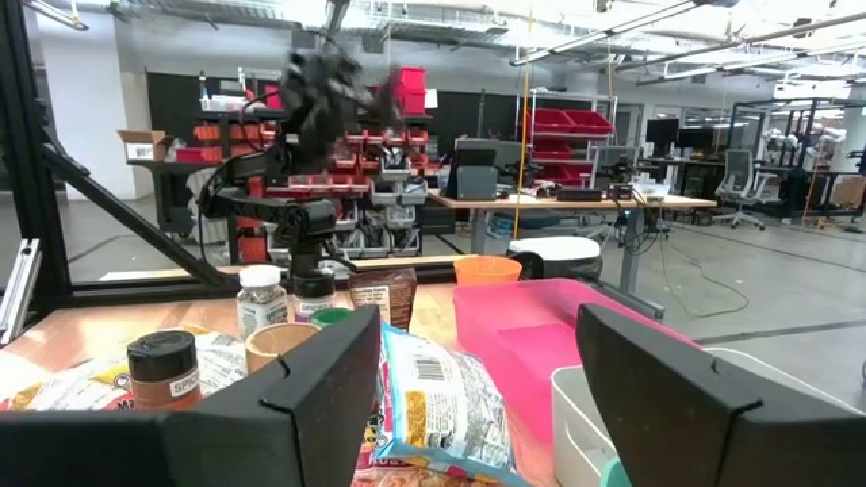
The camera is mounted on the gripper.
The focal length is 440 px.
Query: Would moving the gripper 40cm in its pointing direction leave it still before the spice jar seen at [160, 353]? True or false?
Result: false
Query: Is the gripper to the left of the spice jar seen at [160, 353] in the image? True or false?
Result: false
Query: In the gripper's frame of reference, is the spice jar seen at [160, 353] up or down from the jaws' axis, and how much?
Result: down 12.8cm
